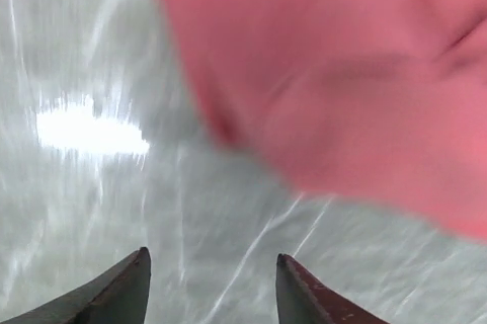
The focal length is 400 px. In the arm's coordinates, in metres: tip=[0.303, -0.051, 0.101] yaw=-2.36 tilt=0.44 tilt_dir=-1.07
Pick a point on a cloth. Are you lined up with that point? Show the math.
Cloth: pixel (390, 87)
Where the gripper would land: (199, 170)
Offset right in the picture ≈ 0.097 m
Offset up in the picture ≈ 0.052 m
Picture right, in the arm's axes = (cos(yaw), sin(yaw)) = (cos(-2.36), sin(-2.36)) = (-0.710, -0.704)
Picture up, in the arm's axes = (-sin(yaw), cos(yaw)) = (0.704, -0.710)
Move = offset right · picture right + offset up · picture up = 0.097 · (-0.710, -0.704) + 0.052 · (0.704, -0.710) = (-0.032, -0.105) m
New position = tip + move = (0.303, -0.051) + (-0.032, -0.105) = (0.271, -0.156) m
Length of the move = √((-0.032)² + (-0.105)²) = 0.110 m
Lined up (within 0.02 m)? 0.110 ≥ 0.02, so no
